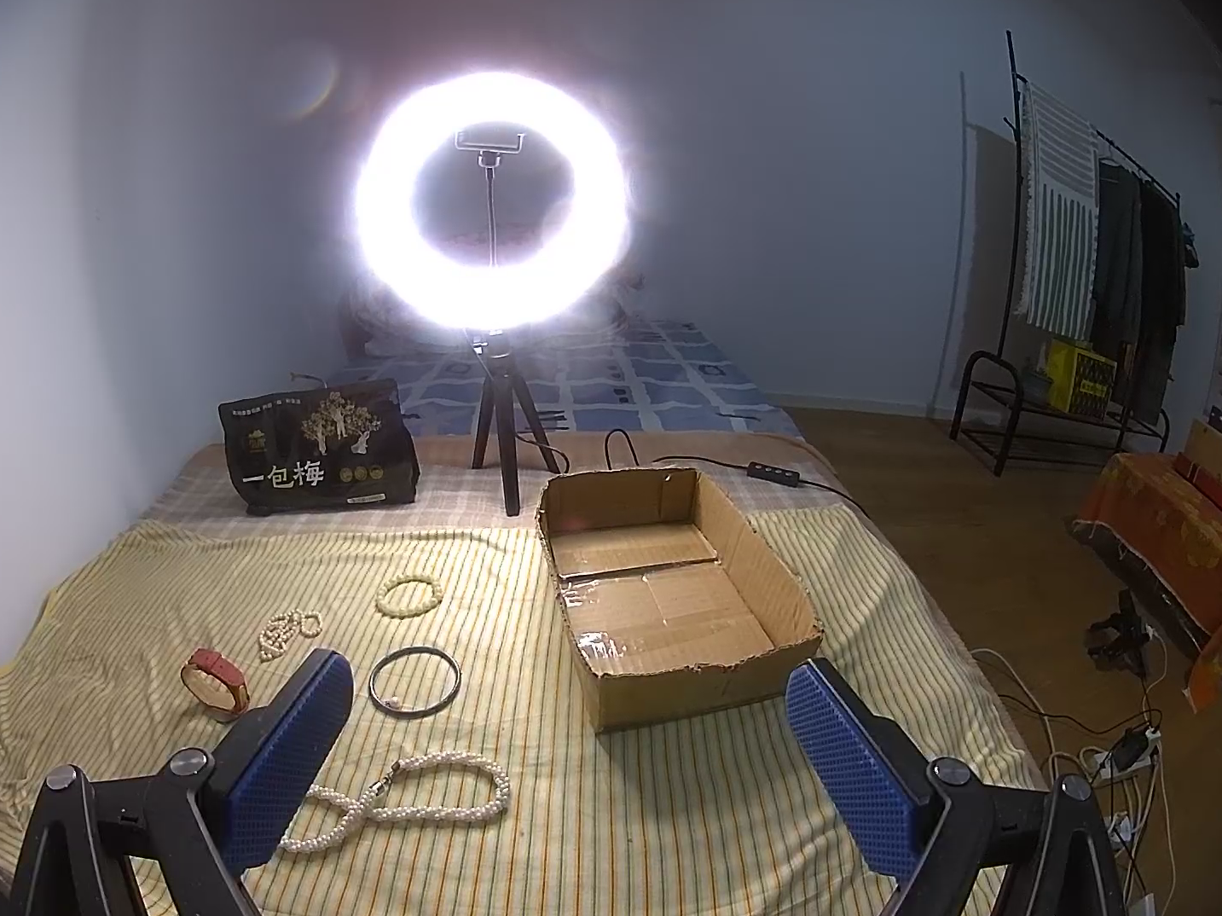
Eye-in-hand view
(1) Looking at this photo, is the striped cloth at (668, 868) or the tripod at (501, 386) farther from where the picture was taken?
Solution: It's the tripod.
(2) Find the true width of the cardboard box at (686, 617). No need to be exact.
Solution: It's about 18 cm across.
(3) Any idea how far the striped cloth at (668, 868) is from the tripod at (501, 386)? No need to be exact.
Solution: Estimated: 49 cm.
